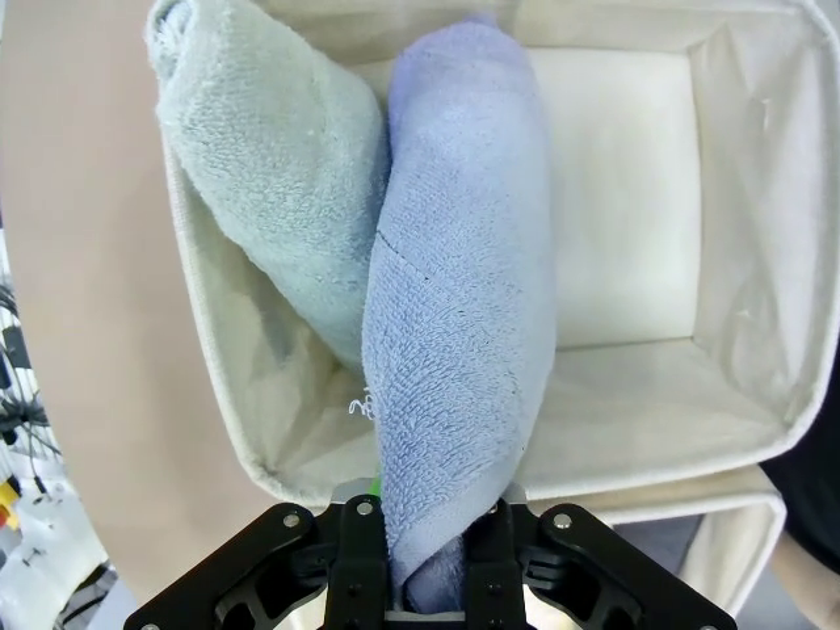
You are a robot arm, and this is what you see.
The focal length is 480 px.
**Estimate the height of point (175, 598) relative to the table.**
0.249 m.

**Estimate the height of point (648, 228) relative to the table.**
0.000 m.

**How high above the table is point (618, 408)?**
0.075 m.

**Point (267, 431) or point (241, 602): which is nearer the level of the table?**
Point (267, 431).

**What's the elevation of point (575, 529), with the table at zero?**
0.221 m.

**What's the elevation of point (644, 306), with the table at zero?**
0.000 m.

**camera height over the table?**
0.297 m.

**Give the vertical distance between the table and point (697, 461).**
0.127 m.

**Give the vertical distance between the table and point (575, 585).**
0.229 m.

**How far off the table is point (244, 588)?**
0.240 m.

